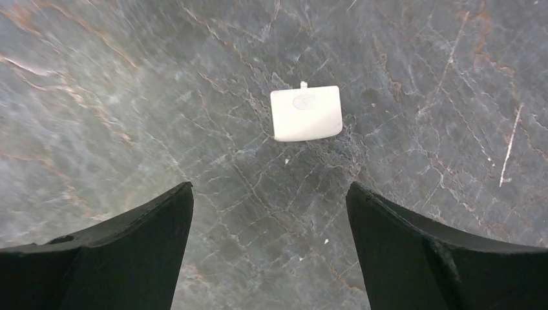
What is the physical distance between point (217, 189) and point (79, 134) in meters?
0.094

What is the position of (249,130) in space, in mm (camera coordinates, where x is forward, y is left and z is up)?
(193, 16, 17)

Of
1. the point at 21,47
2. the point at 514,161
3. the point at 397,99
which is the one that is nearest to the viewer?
the point at 21,47

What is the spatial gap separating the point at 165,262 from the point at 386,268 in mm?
83

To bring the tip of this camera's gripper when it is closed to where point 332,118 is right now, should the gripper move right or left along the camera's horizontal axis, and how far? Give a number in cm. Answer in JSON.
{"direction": "right", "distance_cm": 4.3}

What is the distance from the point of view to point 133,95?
177 millimetres

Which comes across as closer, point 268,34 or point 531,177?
point 268,34

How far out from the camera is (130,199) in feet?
0.617

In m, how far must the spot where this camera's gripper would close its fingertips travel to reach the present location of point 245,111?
0.064

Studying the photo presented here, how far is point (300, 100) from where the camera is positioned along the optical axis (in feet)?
0.617

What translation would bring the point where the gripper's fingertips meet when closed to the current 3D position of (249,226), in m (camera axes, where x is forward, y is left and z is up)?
(0.055, 0.015, -0.035)

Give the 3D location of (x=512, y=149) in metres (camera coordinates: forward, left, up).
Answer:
(0.230, -0.200, 0.005)

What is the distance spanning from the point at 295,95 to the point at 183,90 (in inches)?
2.89

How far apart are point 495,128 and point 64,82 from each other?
314 mm

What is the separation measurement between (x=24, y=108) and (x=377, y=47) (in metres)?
0.232

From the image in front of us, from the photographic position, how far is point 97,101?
17.5 cm

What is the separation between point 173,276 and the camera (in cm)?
12.0

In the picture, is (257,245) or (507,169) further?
(507,169)

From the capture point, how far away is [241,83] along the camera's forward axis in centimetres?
18.6

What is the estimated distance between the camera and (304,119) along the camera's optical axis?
190 millimetres

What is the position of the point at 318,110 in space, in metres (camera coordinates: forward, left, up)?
(0.190, -0.032, 0.031)

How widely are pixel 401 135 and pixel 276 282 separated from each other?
14.8cm

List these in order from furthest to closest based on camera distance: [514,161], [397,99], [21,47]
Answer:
1. [514,161]
2. [397,99]
3. [21,47]

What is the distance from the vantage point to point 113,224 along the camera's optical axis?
0.090 metres

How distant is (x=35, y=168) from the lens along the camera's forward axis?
0.576 feet

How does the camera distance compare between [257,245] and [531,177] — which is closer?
[257,245]

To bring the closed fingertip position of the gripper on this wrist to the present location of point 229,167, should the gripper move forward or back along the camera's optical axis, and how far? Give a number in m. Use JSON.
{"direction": "forward", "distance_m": 0.045}
